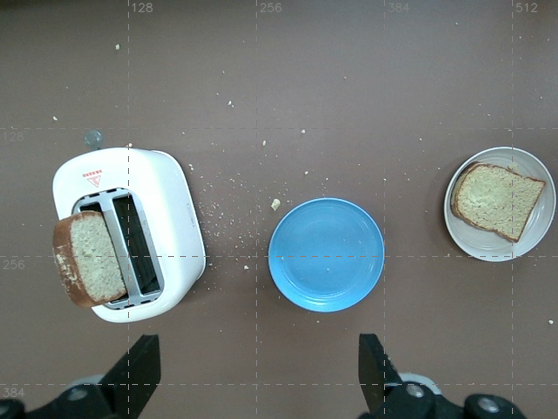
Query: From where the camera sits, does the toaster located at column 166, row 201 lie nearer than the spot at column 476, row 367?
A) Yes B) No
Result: A) Yes
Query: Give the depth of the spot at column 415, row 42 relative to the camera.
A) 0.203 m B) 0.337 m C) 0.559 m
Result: C) 0.559 m
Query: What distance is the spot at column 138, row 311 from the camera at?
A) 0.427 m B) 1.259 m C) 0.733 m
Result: A) 0.427 m
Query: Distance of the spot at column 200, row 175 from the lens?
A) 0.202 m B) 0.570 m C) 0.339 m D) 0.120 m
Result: B) 0.570 m
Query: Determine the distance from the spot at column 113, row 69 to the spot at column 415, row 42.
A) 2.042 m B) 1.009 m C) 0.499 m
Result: C) 0.499 m
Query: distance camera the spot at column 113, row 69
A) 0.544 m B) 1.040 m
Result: A) 0.544 m
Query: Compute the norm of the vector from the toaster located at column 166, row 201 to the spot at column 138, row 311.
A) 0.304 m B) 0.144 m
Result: B) 0.144 m
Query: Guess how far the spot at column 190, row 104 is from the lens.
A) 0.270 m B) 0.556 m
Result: B) 0.556 m
